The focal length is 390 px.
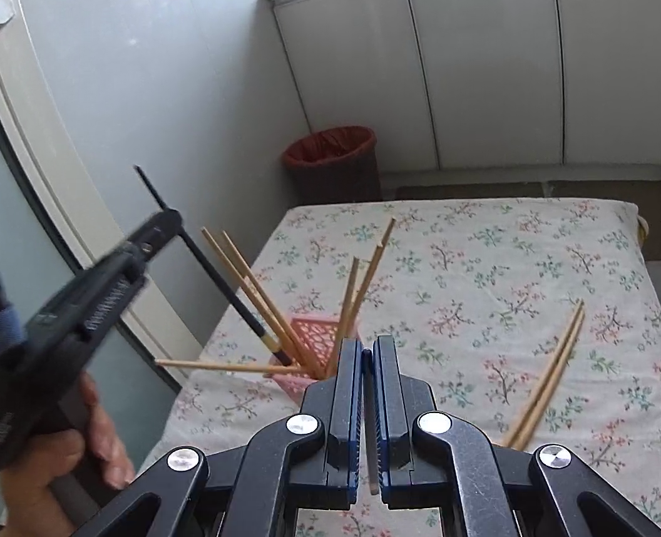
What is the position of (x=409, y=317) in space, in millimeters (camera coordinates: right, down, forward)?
(98, 62, 474)

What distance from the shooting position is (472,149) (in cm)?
107.4

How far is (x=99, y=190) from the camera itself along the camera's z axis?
1.748 ft

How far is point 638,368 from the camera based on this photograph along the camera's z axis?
308 millimetres

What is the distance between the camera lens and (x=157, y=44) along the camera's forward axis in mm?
600

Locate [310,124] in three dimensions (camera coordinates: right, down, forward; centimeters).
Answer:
(-7.0, -46.4, 118.8)

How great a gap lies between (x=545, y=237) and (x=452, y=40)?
67.8 cm

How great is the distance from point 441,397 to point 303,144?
2.945 ft

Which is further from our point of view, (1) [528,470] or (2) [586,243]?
(2) [586,243]

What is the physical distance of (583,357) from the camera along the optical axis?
351 millimetres

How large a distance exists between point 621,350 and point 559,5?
2.916ft

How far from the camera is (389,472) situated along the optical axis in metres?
0.069

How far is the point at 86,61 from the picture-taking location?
467mm

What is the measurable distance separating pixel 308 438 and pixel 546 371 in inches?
14.63

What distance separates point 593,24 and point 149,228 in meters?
1.104

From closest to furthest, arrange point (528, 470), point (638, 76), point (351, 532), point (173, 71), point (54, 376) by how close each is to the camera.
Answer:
point (528, 470) < point (54, 376) < point (351, 532) < point (173, 71) < point (638, 76)

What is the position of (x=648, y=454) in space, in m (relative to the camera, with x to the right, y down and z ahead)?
(0.294, 0.185, 0.240)

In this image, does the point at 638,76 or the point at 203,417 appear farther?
the point at 638,76

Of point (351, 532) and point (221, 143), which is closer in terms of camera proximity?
point (351, 532)

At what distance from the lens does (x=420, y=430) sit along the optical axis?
0.241ft

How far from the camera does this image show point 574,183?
3.409 ft

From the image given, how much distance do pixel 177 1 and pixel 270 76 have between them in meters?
0.389

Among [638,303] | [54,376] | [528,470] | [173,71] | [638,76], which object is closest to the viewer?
[528,470]
